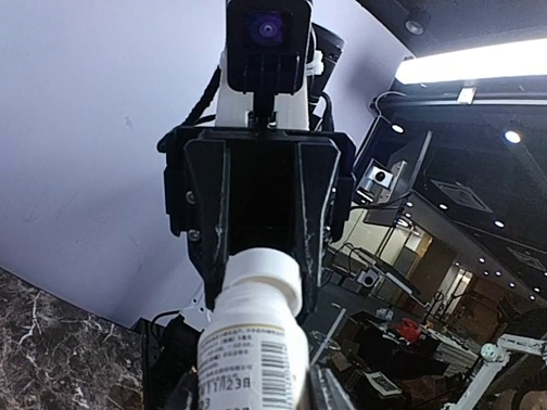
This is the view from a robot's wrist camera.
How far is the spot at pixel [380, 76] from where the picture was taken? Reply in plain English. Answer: 34.9 inches.
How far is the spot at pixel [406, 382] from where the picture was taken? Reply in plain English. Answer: 127.4 inches.
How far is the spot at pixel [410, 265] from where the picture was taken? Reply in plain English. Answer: 197.5 inches.
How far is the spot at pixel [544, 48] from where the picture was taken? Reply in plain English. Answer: 16.8 inches.
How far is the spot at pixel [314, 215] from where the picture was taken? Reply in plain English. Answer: 5.8 inches.
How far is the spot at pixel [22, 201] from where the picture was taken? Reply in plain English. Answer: 26.3 inches.
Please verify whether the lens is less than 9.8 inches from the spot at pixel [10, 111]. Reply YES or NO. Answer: NO
